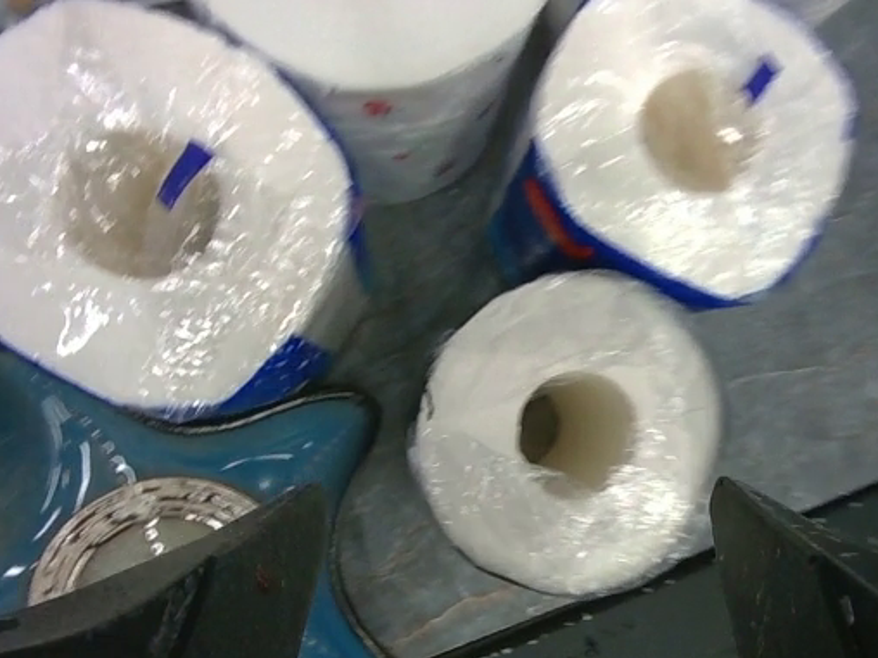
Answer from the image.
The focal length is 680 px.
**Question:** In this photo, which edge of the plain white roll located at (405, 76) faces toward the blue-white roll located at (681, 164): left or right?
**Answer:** Right.

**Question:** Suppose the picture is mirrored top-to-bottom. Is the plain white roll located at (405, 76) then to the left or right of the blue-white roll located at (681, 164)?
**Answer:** Left.

